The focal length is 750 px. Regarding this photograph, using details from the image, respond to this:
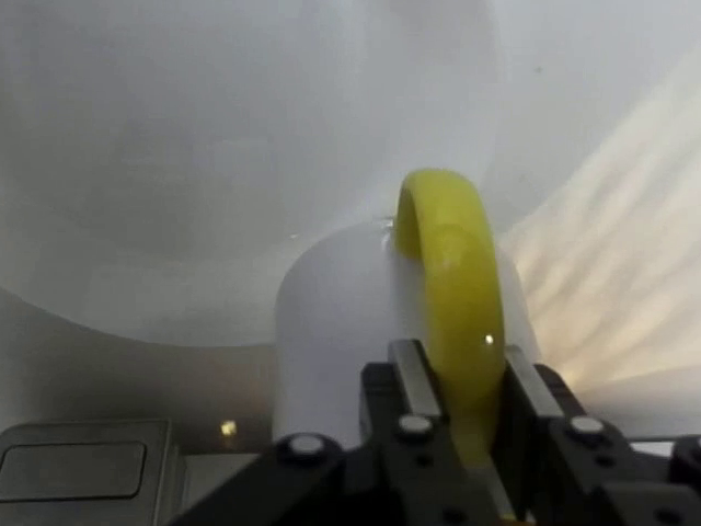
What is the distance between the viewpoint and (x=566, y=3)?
227 mm

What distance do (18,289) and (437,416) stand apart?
0.189 meters

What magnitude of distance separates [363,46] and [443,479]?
0.511 feet

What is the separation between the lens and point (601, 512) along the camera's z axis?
0.339 feet

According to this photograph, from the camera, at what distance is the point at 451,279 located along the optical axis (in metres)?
0.155

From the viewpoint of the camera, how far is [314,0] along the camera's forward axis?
0.722ft

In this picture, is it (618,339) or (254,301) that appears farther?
(618,339)

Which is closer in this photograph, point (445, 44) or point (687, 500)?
point (687, 500)

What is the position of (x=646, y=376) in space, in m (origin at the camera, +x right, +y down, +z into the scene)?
(0.132, 0.051, 0.341)

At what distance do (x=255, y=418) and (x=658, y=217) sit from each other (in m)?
0.191

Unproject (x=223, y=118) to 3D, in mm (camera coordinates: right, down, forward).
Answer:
(-41, -46, 242)

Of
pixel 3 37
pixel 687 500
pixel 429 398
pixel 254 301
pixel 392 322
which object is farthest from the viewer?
pixel 254 301

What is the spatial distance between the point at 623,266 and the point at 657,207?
2.8 centimetres

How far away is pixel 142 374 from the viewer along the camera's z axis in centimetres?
32.3

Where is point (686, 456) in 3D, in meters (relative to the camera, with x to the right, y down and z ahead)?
(0.053, 0.030, 0.119)

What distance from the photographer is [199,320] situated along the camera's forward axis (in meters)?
0.282

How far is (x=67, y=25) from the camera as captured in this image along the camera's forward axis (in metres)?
0.218

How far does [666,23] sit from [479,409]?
145mm

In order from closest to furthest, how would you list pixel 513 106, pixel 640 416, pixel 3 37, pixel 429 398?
pixel 429 398
pixel 3 37
pixel 513 106
pixel 640 416

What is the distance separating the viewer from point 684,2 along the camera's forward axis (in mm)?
230

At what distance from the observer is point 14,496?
0.945 feet

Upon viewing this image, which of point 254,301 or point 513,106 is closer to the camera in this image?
point 513,106

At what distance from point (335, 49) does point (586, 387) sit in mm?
199
